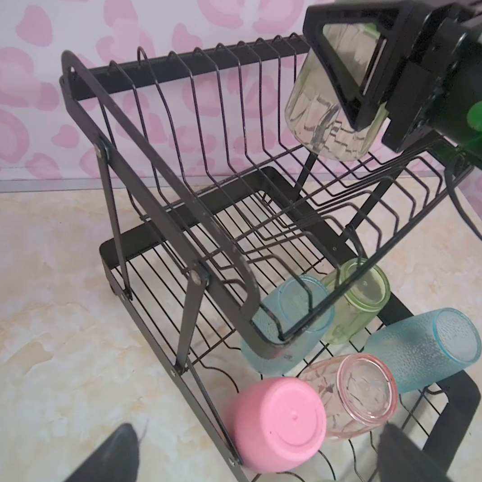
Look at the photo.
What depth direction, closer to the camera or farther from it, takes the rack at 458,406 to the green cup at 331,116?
closer
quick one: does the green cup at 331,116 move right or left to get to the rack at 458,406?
right
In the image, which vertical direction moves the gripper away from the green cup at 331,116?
down
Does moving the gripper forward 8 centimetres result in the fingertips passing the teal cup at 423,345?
no
